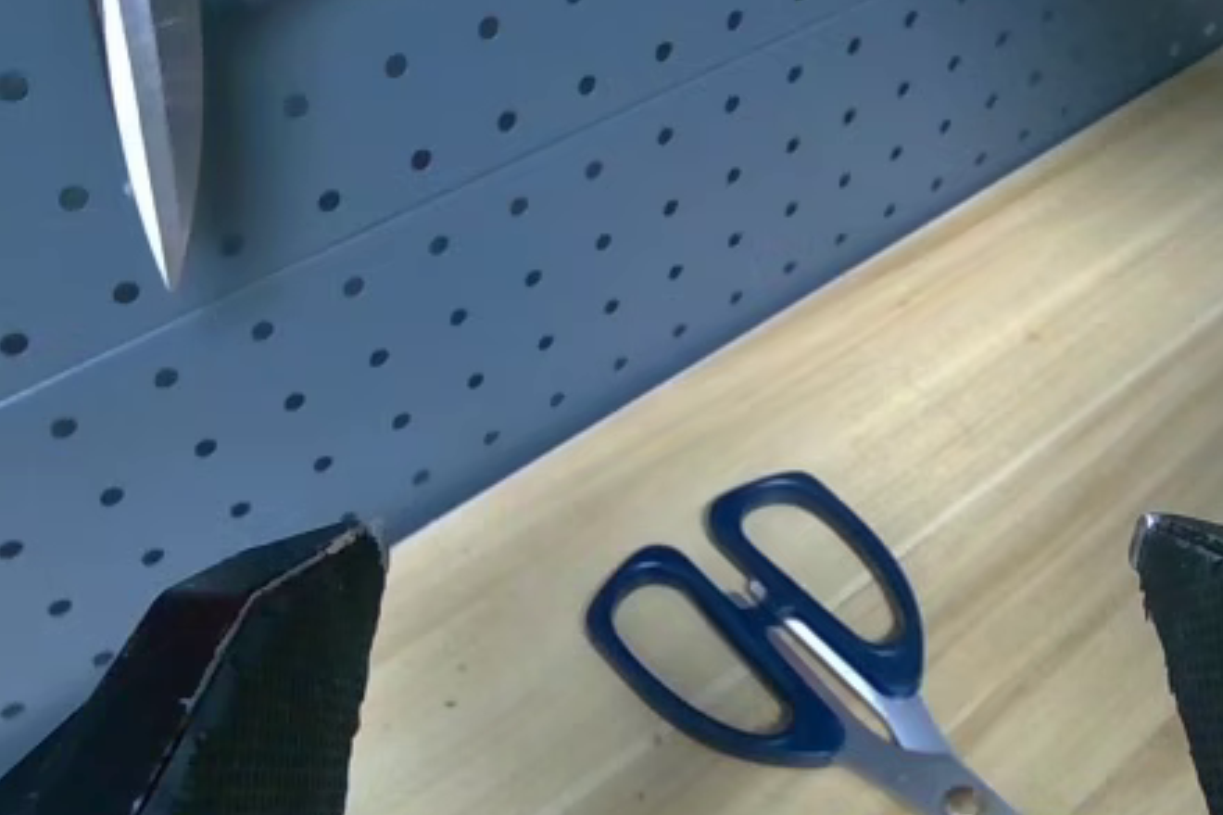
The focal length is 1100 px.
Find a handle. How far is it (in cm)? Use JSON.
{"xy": [813, 735], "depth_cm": 27.1}
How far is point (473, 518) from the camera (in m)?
0.334
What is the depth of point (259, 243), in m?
0.249
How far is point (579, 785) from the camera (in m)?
0.278
